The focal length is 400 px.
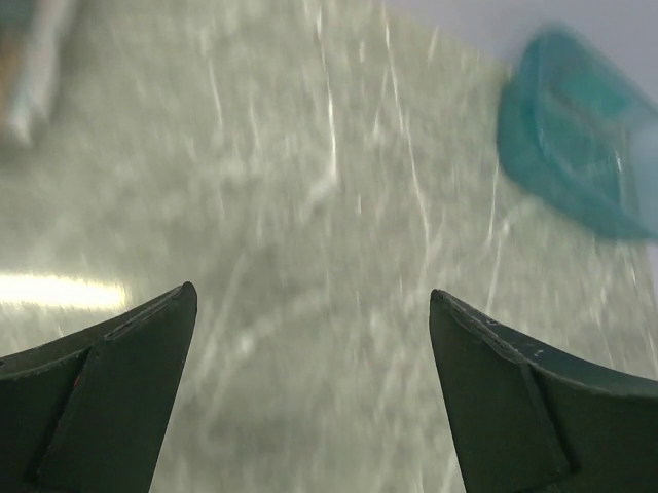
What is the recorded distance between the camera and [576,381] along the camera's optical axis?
0.067 meters

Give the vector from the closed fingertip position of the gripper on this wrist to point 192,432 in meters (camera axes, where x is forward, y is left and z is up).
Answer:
(0.165, 0.100, -0.127)

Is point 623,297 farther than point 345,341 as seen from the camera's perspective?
Yes

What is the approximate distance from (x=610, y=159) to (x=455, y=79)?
36.5 cm

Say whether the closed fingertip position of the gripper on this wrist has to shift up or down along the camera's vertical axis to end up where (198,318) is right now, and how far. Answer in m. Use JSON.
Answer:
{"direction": "down", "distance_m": 0.041}

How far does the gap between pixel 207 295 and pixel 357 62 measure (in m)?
0.328

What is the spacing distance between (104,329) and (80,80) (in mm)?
318

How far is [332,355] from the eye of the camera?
0.383m

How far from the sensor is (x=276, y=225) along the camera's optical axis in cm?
38.5

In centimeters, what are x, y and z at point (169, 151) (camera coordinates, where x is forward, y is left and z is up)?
(35.3, 13.9, 8.6)

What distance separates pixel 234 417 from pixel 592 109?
0.729 meters

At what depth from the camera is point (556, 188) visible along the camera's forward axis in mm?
540

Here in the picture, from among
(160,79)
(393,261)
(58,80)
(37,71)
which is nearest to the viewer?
(37,71)

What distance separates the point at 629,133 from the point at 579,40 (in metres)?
0.259

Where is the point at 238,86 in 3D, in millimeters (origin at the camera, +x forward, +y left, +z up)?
(398, 89, 161)

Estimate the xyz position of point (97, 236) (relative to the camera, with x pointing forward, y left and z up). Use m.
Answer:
(0.312, 0.180, 0.010)

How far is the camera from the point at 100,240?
31.3 centimetres

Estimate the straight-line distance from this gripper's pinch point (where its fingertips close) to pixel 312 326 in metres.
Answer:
0.237

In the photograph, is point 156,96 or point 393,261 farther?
point 393,261

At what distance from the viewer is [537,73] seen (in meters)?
0.521

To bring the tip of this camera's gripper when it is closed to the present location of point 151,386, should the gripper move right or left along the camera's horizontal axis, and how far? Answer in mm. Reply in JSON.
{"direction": "left", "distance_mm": 44}

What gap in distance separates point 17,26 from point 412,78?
0.410 meters

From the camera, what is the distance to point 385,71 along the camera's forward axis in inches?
19.57

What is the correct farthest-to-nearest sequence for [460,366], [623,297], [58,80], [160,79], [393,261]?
[623,297]
[393,261]
[160,79]
[58,80]
[460,366]

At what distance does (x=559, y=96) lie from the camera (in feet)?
2.091

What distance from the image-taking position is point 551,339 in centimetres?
53.4

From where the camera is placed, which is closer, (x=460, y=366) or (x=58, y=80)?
(x=460, y=366)
